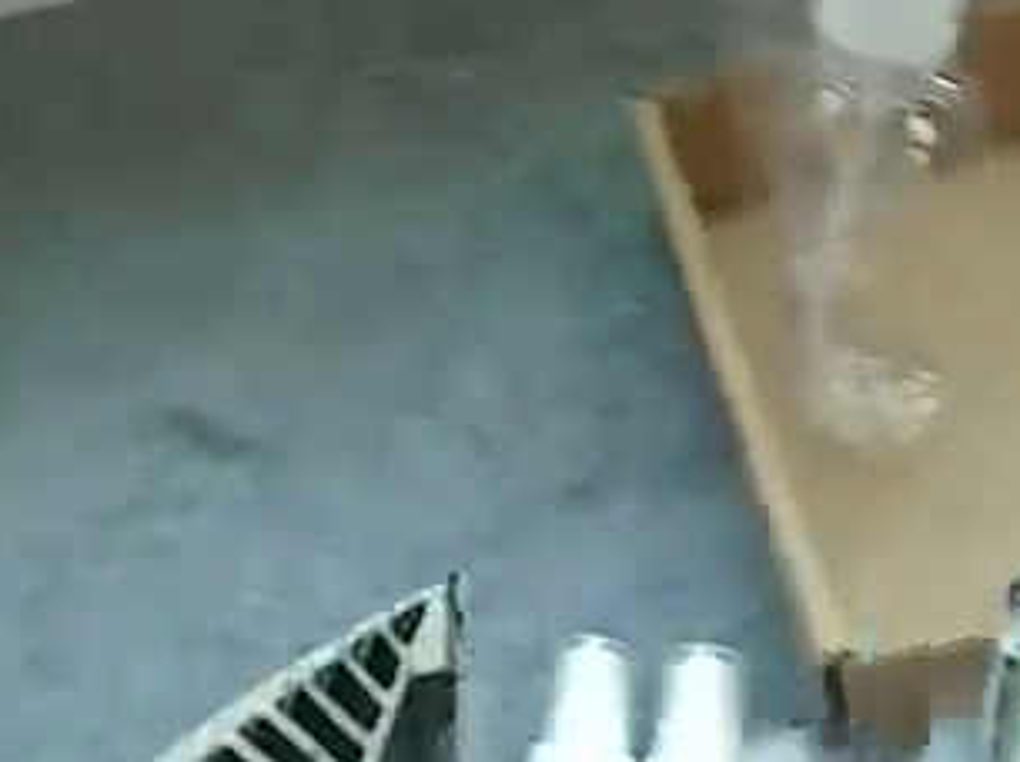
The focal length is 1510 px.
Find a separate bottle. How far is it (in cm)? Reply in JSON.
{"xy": [891, 115], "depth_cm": 27.0}
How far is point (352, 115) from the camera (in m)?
0.431
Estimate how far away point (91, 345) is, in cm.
39.8
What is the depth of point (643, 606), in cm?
32.6
